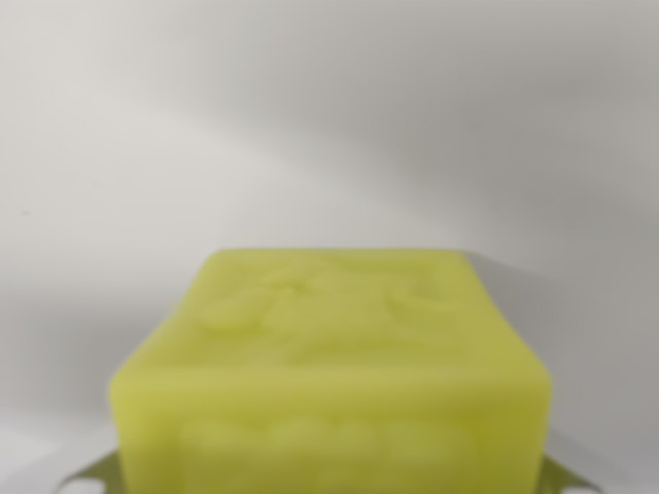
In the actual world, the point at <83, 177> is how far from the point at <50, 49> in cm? about 2.5 centimeters
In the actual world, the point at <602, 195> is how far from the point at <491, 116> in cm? about 2.9 centimeters
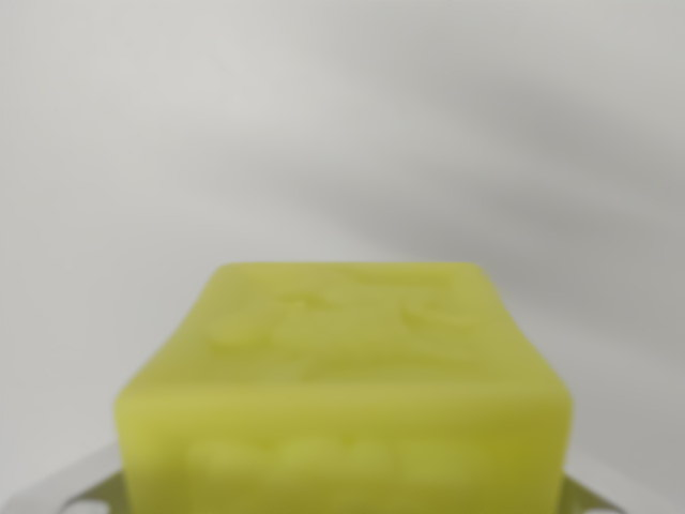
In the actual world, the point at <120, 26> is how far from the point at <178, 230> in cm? about 11.9 centimeters
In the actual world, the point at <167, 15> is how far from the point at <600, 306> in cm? about 31.5 centimeters
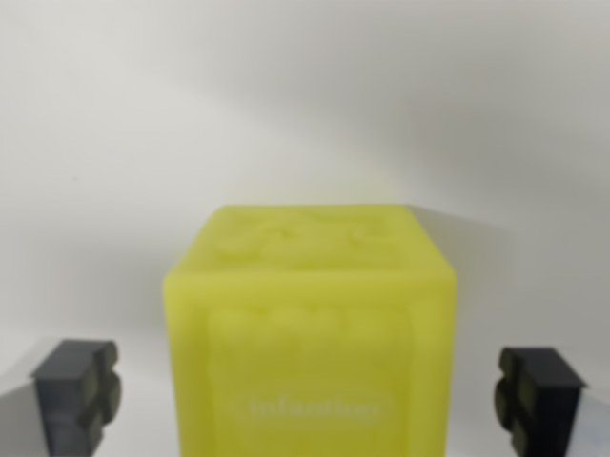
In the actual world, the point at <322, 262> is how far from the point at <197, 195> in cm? about 5.3 centimeters
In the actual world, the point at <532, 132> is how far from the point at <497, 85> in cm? about 1.7 centimeters
